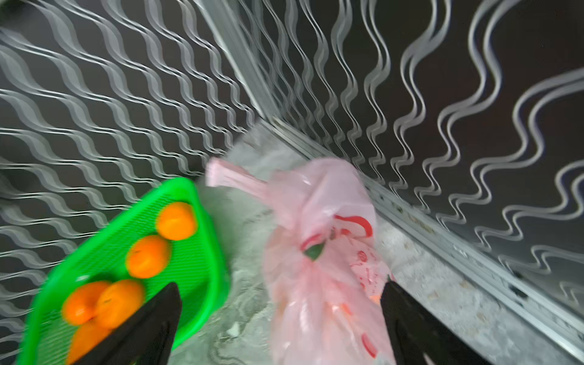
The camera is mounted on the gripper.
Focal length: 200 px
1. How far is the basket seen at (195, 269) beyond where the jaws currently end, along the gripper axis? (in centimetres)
22.7 cm
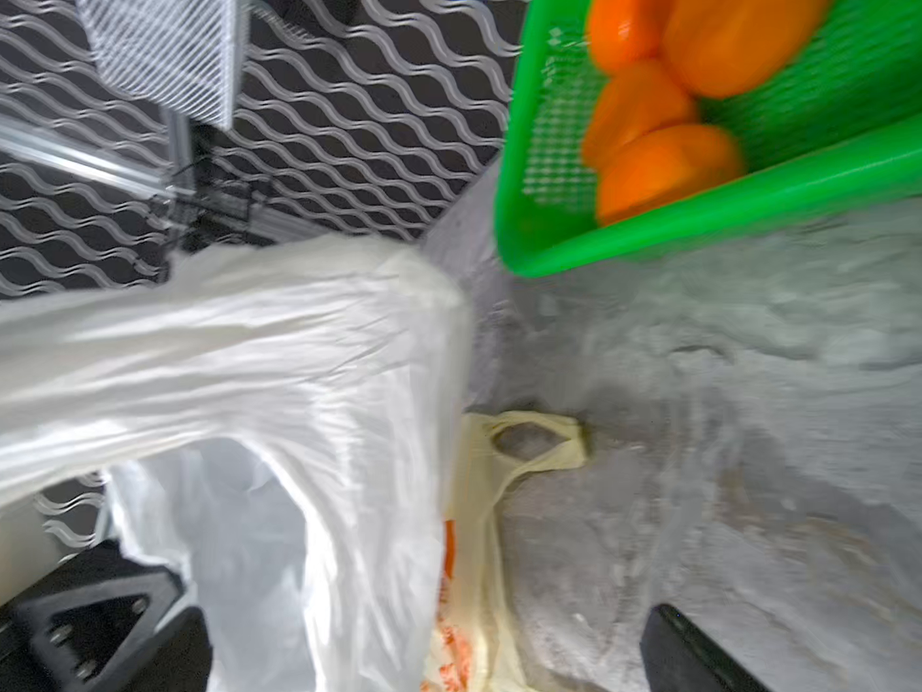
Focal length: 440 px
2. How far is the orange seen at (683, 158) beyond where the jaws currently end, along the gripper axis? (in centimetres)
19.5 cm
